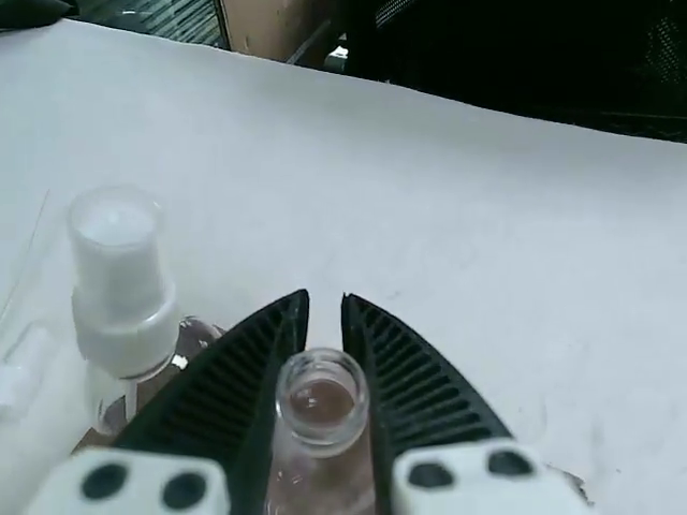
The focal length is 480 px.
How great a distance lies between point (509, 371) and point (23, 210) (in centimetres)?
31.8

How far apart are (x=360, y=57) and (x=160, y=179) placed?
27.5 cm

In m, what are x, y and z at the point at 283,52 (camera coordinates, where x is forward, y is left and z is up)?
(1.158, 0.166, 0.492)

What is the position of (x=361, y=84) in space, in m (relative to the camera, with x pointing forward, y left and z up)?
(0.416, -0.006, 0.149)

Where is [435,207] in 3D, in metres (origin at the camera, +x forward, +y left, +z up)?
(0.318, -0.054, 0.033)

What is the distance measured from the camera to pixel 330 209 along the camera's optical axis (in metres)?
0.318

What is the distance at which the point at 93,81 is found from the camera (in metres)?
0.430

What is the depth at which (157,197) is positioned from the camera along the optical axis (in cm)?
32.8

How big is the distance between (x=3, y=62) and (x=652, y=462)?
0.589 m

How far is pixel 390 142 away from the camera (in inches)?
14.39

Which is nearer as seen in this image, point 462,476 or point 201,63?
point 462,476

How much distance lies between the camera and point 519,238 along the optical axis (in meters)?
0.299

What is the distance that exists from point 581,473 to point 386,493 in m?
0.166

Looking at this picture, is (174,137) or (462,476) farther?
(174,137)

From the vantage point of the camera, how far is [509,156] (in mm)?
351

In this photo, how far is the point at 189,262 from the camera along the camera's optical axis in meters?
0.285

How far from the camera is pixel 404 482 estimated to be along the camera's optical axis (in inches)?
3.04

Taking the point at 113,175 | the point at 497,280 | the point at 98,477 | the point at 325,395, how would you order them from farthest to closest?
the point at 113,175
the point at 497,280
the point at 325,395
the point at 98,477

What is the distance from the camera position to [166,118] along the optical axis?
0.391 m

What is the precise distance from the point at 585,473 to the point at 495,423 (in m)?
0.153

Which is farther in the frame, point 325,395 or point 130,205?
point 130,205

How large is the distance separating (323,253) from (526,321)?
4.74 inches

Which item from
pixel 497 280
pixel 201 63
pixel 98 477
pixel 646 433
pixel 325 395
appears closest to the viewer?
pixel 98 477
